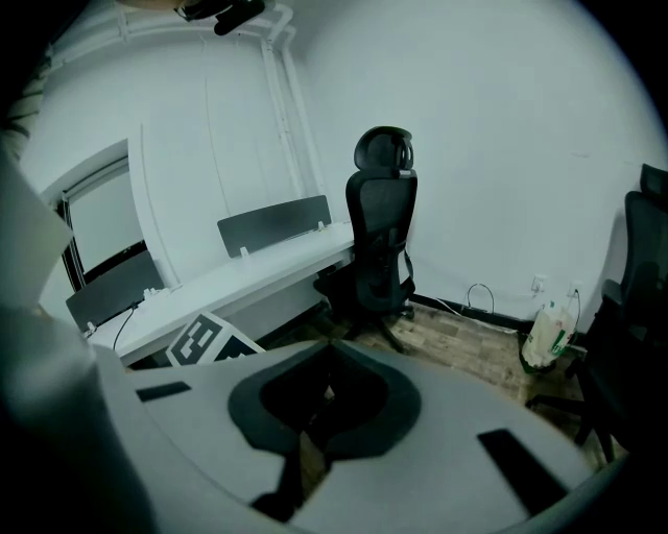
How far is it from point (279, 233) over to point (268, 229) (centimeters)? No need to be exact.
~7 centimeters
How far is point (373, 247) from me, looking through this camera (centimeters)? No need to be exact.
69 centimeters.
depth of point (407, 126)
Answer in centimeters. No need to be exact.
Maybe 73 centimeters.
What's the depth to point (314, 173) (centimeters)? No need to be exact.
Point (314, 173) sits about 118 centimeters away.
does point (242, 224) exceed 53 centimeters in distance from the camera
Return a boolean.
True
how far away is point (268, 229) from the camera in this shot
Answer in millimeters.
I'd estimate 975 millimeters.
